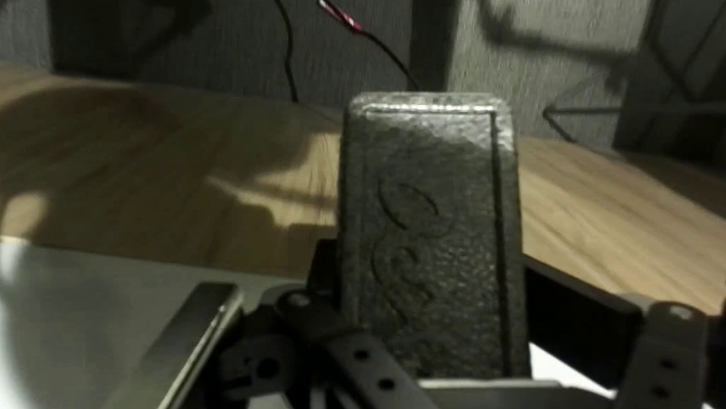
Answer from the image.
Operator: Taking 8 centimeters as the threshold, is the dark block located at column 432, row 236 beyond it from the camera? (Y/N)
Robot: Y
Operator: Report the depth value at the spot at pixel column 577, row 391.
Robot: The depth of the spot at pixel column 577, row 391 is 9.6 centimeters.
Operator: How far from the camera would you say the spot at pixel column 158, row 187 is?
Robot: Seen from the camera, the spot at pixel column 158, row 187 lies at a depth of 59.6 centimeters.
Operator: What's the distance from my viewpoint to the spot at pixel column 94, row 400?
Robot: Looking through the camera, the spot at pixel column 94, row 400 is about 27.7 centimeters away.
